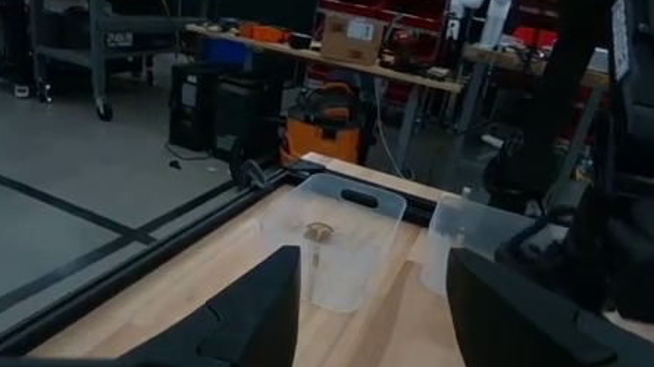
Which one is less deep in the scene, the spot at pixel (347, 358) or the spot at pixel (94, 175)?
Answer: The spot at pixel (347, 358).
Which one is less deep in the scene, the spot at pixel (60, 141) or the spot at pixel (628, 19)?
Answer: The spot at pixel (628, 19).
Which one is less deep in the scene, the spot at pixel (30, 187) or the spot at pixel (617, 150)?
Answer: The spot at pixel (617, 150).
